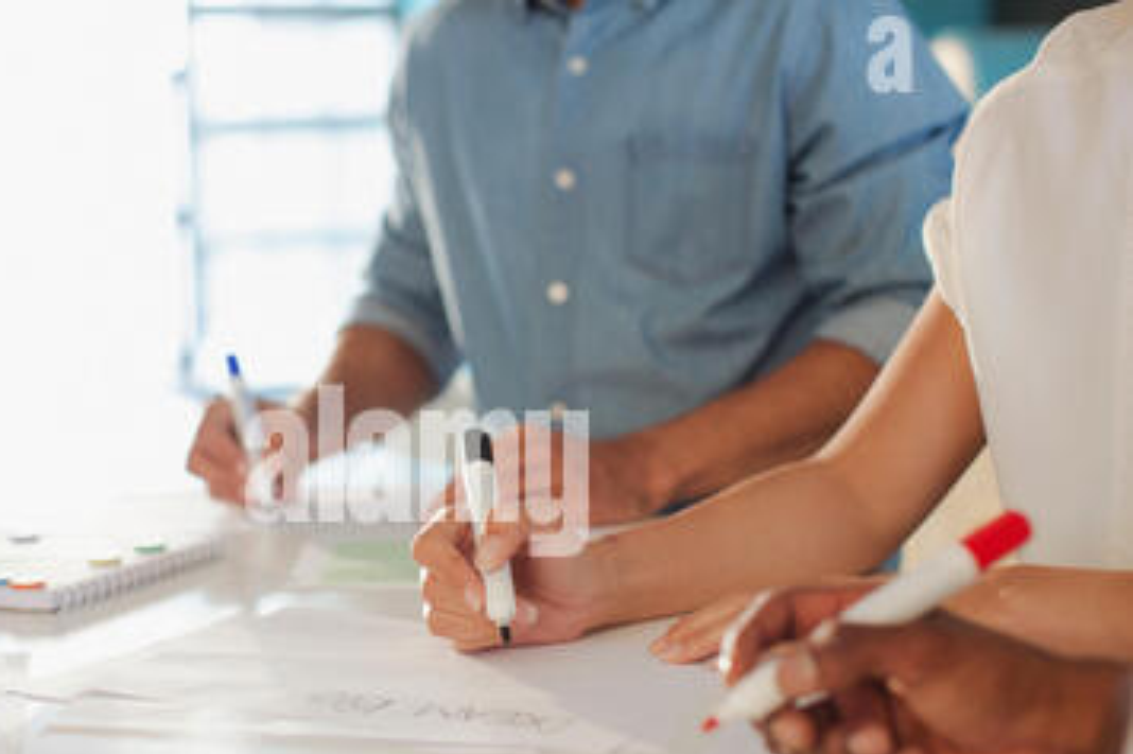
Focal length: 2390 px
What is the distance between the camera and the shirt cuff at pixel 408,335?
A. 1.86 meters
B. 3.07 meters
A.
the surface at 631,144 vs the surface at 1080,427, which is further away
A. the surface at 1080,427
B. the surface at 631,144
B.
So how far away from us is the spiral notebook in this picture?
A. 1.35 meters
B. 0.86 meters
A.
